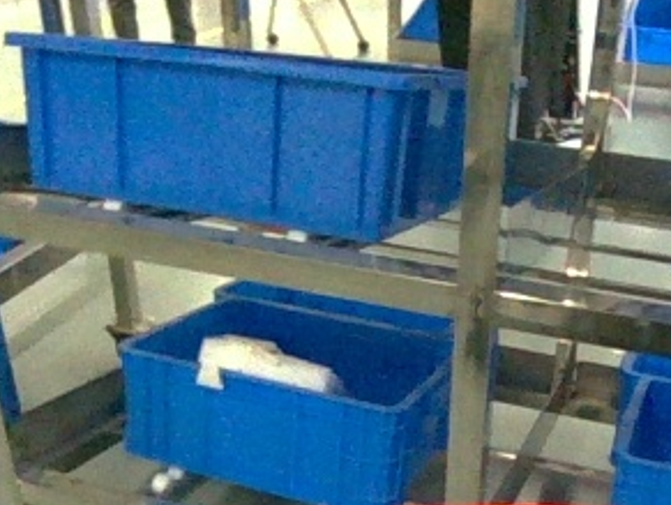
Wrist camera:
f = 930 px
The shelf @ (x=485, y=243) and point (x=201, y=234) sit about 1.1 feet from each other.
From point (x=54, y=501) to point (x=637, y=441) it is 2.7 feet.
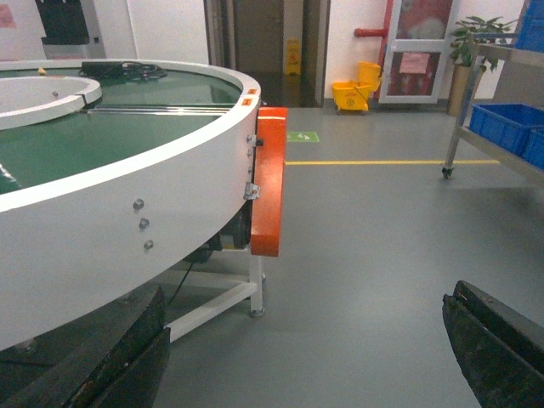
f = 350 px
Point (x=159, y=300) and point (x=252, y=240) sit about 3.0 feet from each other.
From point (x=462, y=342) to point (x=54, y=97) it is 5.2 feet.
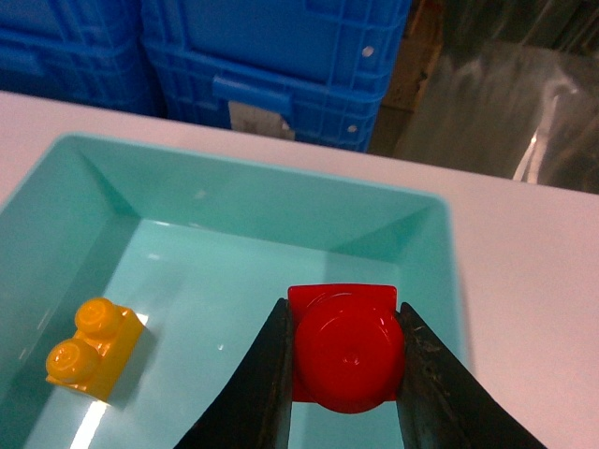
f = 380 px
Point (x=492, y=317) and the red block @ (x=346, y=351) sit about 1.1 feet from each other.
From point (x=321, y=245) to point (x=211, y=337) it is 0.4 feet.
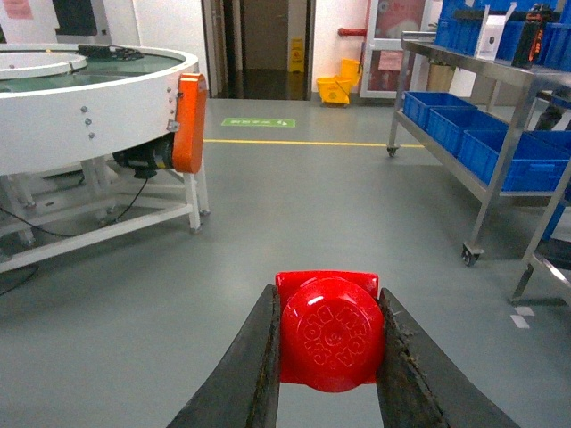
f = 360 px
The red block @ (x=330, y=332) and point (x=28, y=224) sit about 6.9 feet from each other.
From point (x=105, y=195) to point (x=539, y=253) it is 7.0 feet.
